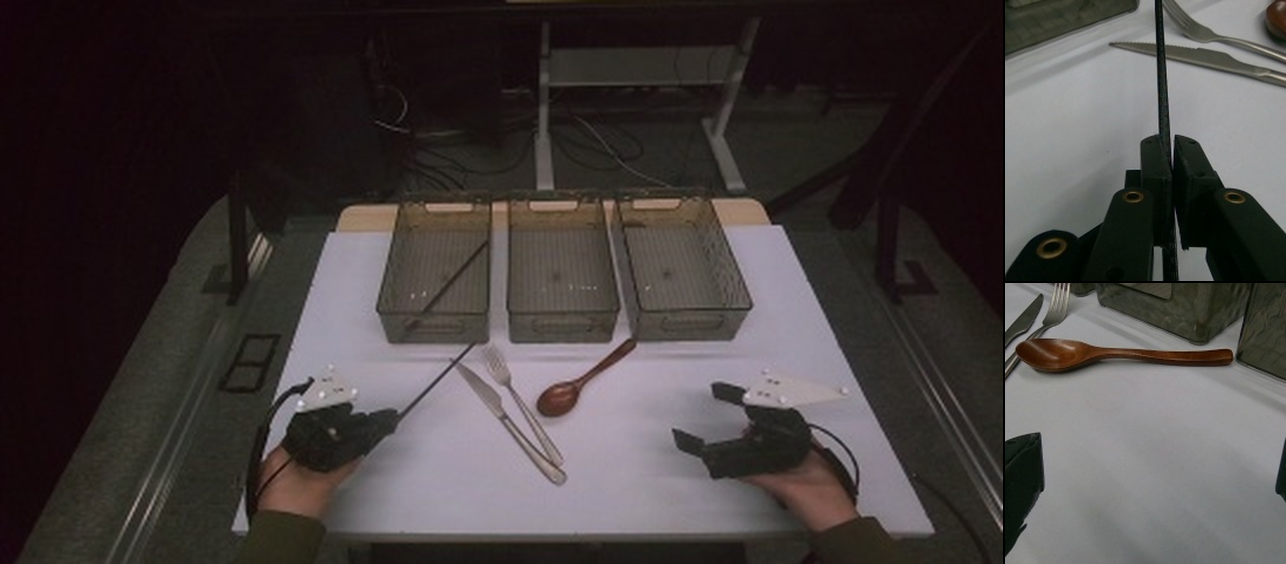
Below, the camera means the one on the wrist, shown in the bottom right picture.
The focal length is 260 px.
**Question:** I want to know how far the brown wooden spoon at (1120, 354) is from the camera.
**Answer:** 0.214 meters.

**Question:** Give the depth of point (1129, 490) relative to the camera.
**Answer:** 0.144 meters.

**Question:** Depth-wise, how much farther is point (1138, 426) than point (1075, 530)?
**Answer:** 0.043 meters.

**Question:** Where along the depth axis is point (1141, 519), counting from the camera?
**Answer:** 0.133 meters.

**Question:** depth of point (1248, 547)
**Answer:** 0.122 meters.

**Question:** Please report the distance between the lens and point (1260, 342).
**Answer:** 0.190 meters.

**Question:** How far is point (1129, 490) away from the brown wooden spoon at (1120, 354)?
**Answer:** 0.119 meters.

